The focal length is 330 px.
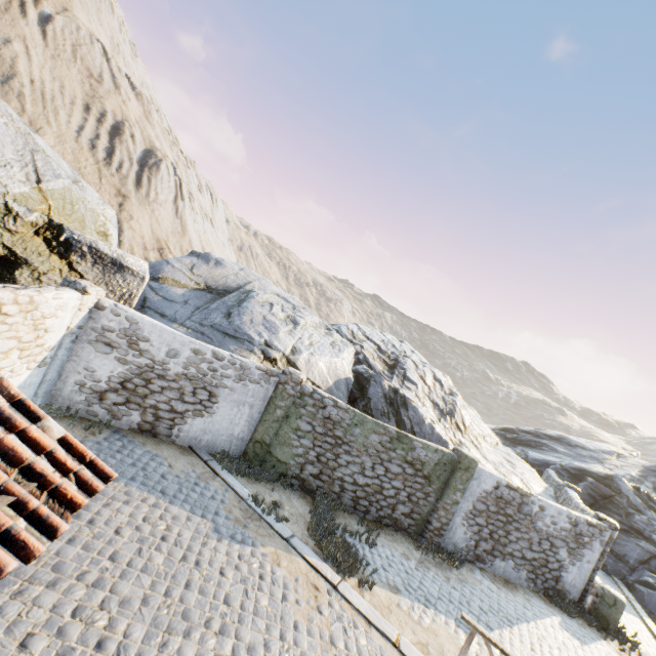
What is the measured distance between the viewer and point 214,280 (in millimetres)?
14703

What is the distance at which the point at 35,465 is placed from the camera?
2.10 m

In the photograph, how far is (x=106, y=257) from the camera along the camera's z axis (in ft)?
30.5

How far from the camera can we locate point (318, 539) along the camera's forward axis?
8164mm

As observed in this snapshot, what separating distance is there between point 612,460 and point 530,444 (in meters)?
5.34

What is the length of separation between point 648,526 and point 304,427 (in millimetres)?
20241

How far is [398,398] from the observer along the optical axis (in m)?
13.9

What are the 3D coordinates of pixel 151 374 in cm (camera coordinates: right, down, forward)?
(-482, 127, 894)

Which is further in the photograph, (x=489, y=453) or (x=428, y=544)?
(x=489, y=453)

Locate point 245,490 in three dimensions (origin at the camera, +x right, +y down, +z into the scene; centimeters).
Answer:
(-220, 432, 873)

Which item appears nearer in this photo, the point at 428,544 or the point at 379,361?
the point at 428,544

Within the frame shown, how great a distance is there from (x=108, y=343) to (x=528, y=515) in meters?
14.0

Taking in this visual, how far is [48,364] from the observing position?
7836 millimetres

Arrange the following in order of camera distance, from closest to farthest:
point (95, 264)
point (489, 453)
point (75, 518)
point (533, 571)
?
point (75, 518)
point (95, 264)
point (533, 571)
point (489, 453)

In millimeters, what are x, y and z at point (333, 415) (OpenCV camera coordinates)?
(176, 2739, 10250)

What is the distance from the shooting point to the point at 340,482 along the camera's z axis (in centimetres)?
1034

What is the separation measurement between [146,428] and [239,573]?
4.82 metres

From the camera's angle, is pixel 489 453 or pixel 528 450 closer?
pixel 489 453

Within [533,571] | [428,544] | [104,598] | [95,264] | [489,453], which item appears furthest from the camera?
[489,453]

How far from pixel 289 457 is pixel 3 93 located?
1285 inches

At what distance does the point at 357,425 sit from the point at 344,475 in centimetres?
160

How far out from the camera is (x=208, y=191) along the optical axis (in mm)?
69125

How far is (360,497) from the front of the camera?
10.4 meters
